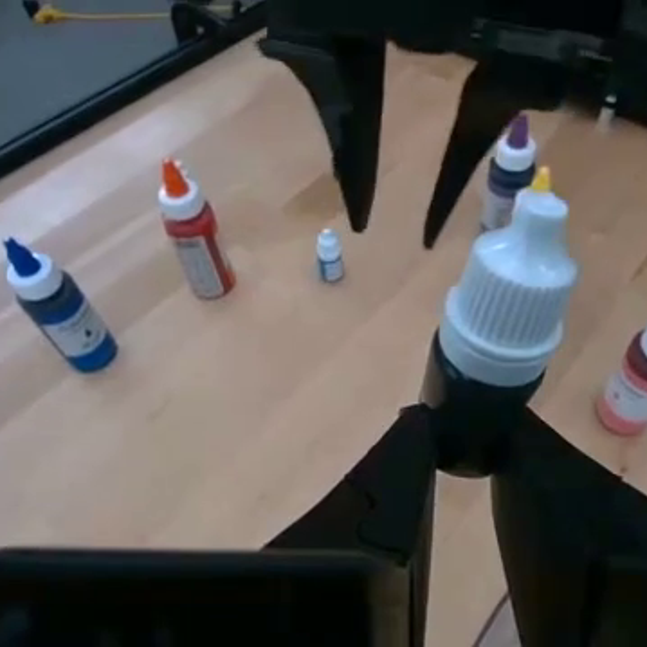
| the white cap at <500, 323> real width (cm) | 1.5 |
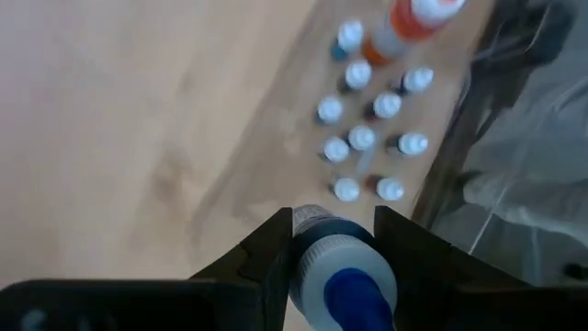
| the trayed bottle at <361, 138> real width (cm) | 2.2 |
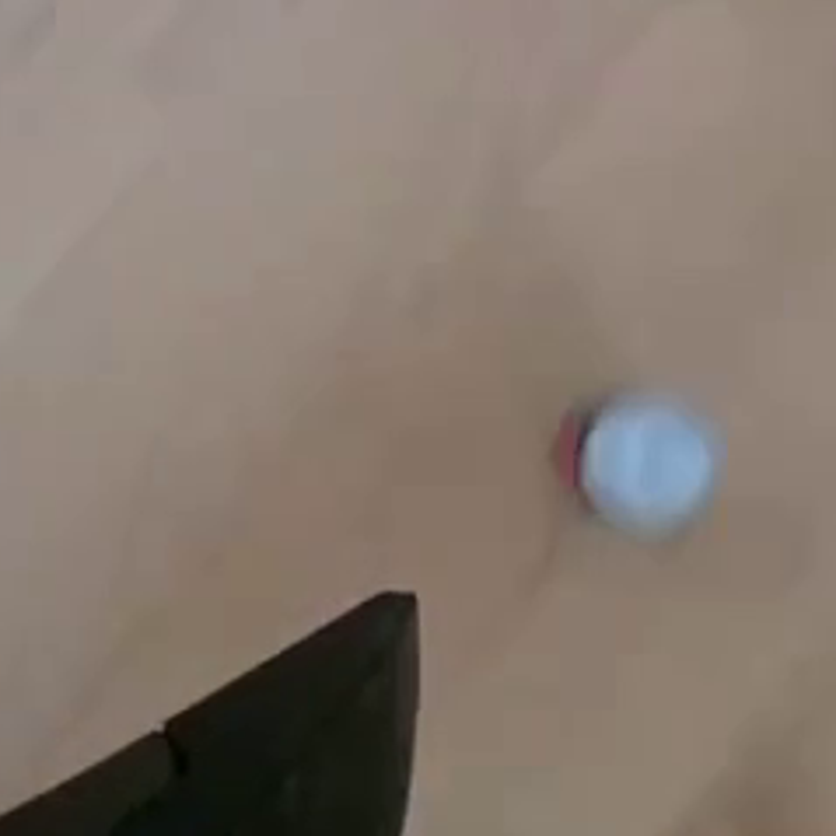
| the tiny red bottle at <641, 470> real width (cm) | 2.3 |
